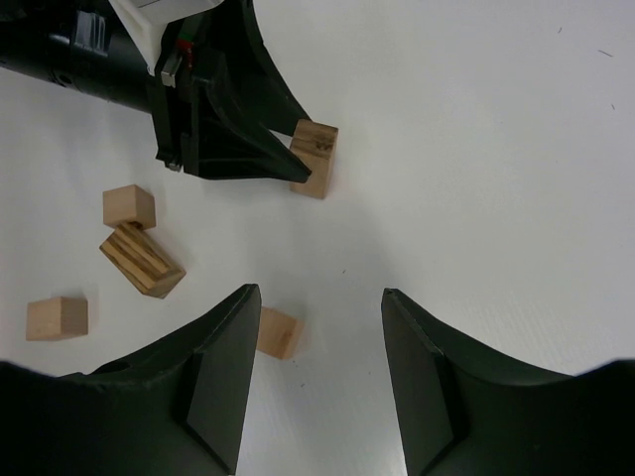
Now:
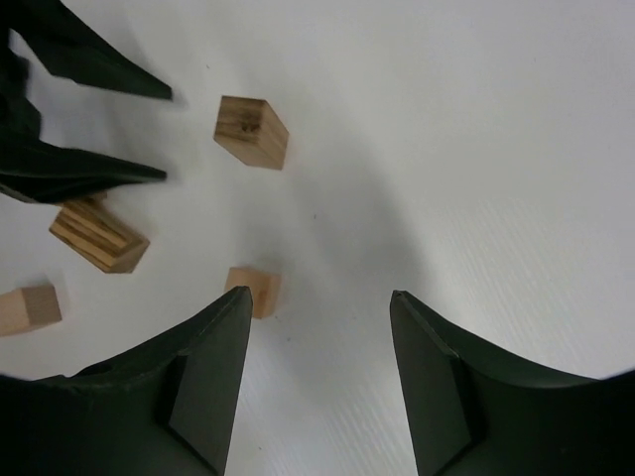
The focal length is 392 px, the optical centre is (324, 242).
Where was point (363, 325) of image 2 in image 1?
[377, 382]
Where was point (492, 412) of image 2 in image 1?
on the gripper
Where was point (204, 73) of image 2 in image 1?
hidden
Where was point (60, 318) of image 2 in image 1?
[86, 332]
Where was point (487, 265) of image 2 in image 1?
[503, 339]
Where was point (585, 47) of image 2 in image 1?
[603, 155]
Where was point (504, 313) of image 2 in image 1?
hidden
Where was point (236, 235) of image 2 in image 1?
[268, 278]
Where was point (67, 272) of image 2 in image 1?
[104, 289]
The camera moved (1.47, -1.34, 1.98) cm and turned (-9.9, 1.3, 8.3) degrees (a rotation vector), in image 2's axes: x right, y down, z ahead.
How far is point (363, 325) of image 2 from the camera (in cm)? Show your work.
In image 1: (377, 382)
Lens distortion: small
With the camera's turn undone = (377, 382) rotated by (9.9, -1.3, -8.3) degrees = (380, 301)
Disparity in y = 301 - 325 = -24 px
Pixels from centre = 301 - 242 = 59 px
Depth = (focal length * move down - pixels from centre * move ahead) / disparity = (392 * (-1.34) - 59 * 1.98) / (-24) = (-525.28 - 116.82) / (-24) = -642.1 / (-24) = 26.8 cm
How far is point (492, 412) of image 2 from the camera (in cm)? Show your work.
In image 1: it moves with the camera, so can't triangulate
Depth by eye ≈ 5.9 cm
